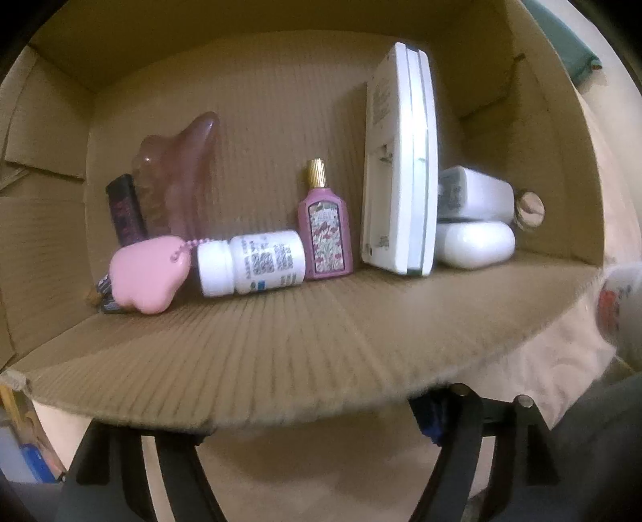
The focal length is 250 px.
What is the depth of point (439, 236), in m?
0.105
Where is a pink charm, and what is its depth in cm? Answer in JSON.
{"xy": [147, 277], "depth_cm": 9.1}
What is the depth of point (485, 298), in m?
0.070
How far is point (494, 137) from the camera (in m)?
0.116
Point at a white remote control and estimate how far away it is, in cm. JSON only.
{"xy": [401, 169], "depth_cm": 9.0}
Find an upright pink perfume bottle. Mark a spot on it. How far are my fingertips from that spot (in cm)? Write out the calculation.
Where the fingertips would meet: at (317, 337), depth ≈ 13.1 cm
Upright pink perfume bottle: at (326, 233), depth ≈ 11.6 cm
Forward = object depth - fingertip depth = 11.6 - 13.1 = -1.5 cm
Right of the fingertips ≈ 0.4 cm
Down from the fingertips ≈ -5.3 cm
Total distance = sqrt(forward^2 + right^2 + down^2) = sqrt((-1.5)^2 + 0.4^2 + (-5.3)^2) = 5.5 cm
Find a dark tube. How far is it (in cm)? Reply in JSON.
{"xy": [124, 209], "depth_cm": 10.3}
